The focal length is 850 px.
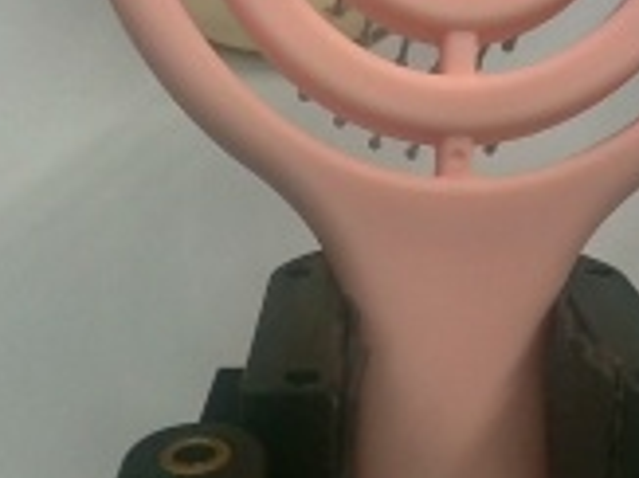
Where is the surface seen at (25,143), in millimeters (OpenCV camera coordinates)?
(-87, -28, 260)

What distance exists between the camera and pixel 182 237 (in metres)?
0.23

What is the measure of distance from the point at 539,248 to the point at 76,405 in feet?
0.51

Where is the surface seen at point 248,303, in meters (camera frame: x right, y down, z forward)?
(-0.018, 0.017, 0.219)

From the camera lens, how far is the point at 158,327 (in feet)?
0.71

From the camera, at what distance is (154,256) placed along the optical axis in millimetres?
230

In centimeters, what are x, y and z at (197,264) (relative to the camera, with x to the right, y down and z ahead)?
(-3.2, 0.7, 22.8)

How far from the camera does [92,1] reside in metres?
0.29

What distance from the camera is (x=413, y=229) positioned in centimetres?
7.8

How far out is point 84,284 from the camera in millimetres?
227

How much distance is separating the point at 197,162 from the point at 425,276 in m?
0.18

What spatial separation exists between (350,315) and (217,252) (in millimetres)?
151

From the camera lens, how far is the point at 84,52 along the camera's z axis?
28.1cm

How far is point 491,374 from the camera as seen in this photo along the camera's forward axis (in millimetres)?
78

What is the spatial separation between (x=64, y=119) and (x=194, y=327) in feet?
0.29

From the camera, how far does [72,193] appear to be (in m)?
0.25

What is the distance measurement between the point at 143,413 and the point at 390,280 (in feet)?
0.46
